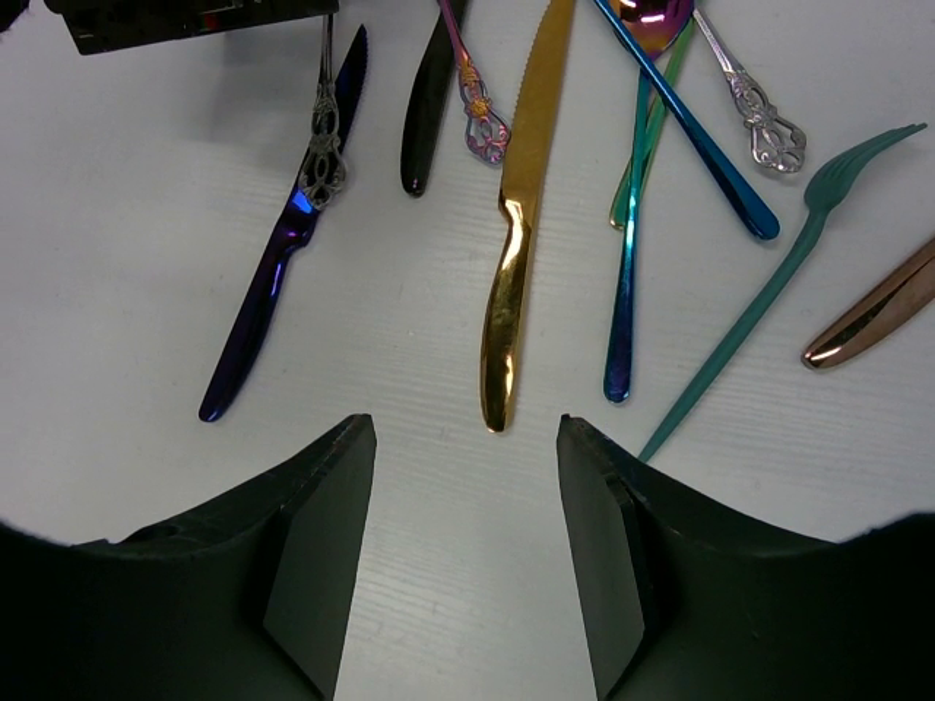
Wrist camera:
With the gripper as reference, the gold knife @ column 541, row 91 sits to the right.
Moving straight along its axis, the tool tip reaches the level of the gold knife @ column 541, row 91 after 17.9 centimetres.
The fingertips would draw level with the teal fork @ column 833, row 181 after a forward move of 12.1 centimetres.
The side offset from the fingertips to the teal fork @ column 833, row 181 works out to 14.9 centimetres right.
